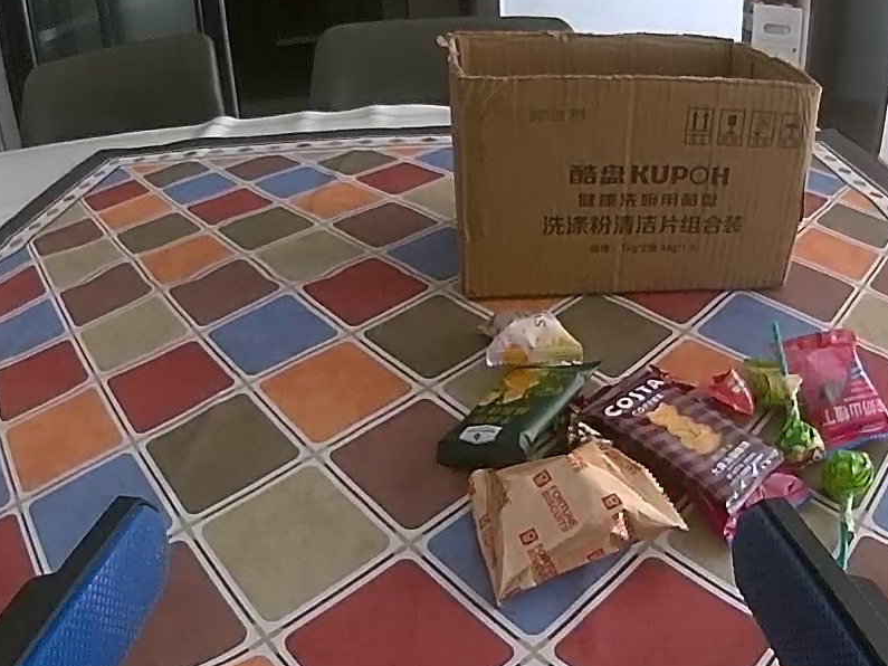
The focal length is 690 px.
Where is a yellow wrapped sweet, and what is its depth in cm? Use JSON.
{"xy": [532, 339], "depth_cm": 36.4}
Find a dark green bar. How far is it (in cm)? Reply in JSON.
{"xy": [526, 415], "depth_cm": 31.4}
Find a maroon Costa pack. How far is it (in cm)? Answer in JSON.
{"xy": [694, 448], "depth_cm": 28.9}
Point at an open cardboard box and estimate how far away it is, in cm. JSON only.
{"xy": [632, 174], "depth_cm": 39.9}
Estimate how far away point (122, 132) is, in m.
0.97
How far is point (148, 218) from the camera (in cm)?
61.1
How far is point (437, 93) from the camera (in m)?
0.90
